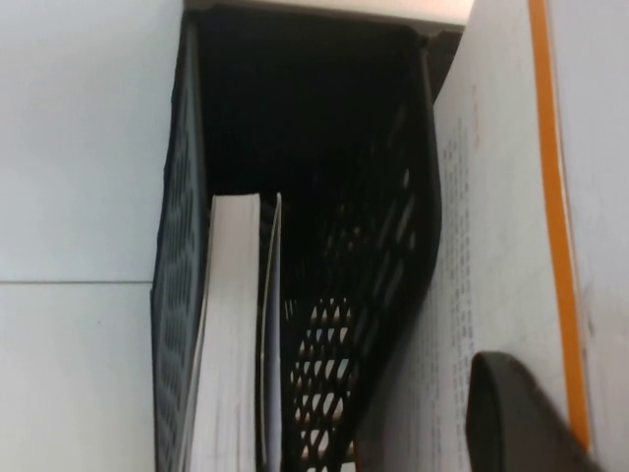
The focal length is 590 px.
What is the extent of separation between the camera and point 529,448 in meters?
0.078

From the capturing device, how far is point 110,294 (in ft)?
1.488

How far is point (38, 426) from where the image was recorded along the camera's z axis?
401mm

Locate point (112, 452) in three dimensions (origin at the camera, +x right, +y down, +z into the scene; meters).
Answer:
(-0.135, 0.142, 0.407)

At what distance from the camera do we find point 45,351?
0.423 m

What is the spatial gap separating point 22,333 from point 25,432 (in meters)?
0.068

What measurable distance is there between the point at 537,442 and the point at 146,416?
38.6 centimetres

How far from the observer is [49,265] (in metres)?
0.432

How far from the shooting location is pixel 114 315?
44.8 centimetres

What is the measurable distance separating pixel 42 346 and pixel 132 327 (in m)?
0.061

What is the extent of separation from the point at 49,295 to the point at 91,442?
11.2cm

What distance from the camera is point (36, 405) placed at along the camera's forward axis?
406mm

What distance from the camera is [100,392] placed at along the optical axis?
422 millimetres

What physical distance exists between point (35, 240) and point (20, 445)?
13.6 centimetres

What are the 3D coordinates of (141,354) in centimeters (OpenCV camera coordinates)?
(-12.6, 8.2, 44.1)

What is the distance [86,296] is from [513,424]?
0.414 m

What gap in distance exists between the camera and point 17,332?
1.387 ft

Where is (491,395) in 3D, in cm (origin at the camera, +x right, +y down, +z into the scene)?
(2.9, 2.4, 9.4)
